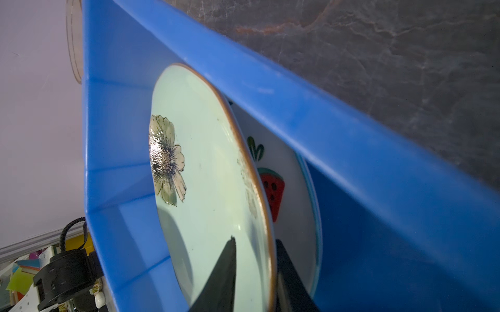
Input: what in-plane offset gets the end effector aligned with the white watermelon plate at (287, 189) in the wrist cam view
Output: Roughly 2.3 centimetres to the right and 1.5 centimetres up.
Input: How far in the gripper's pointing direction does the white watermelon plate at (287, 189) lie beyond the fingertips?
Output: 2.9 centimetres from the fingertips.
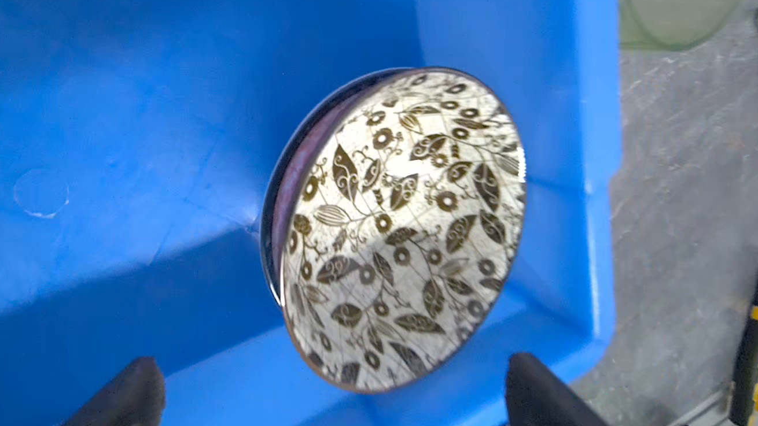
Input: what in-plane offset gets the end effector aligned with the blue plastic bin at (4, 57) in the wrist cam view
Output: Roughly 12.9 centimetres to the left and 5.0 centimetres up.
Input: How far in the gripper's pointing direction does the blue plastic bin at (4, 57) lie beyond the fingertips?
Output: 10.0 centimetres from the fingertips.
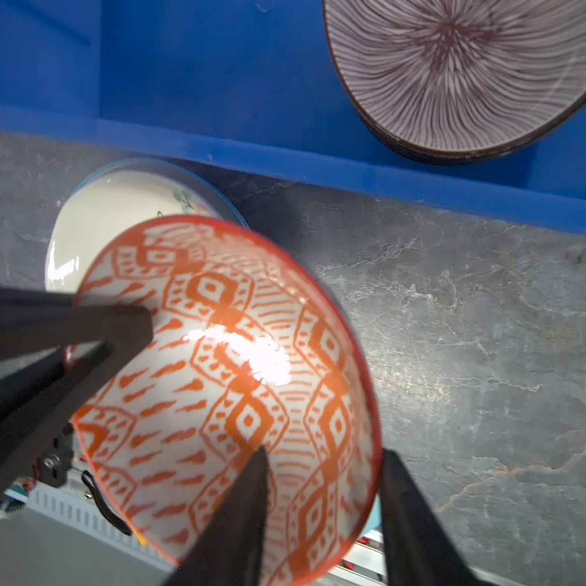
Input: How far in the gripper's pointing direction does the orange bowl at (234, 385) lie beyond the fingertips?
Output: 5.7 centimetres from the fingertips.
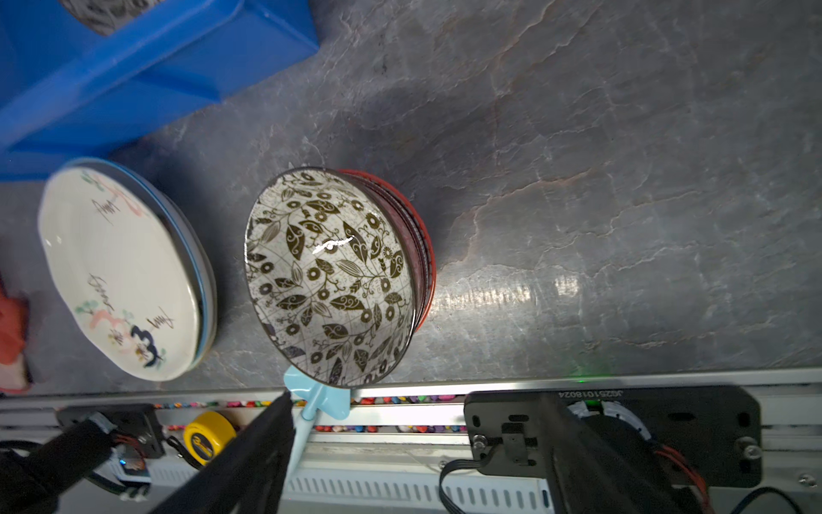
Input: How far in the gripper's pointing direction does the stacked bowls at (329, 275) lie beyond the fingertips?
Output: 11.7 centimetres from the fingertips.
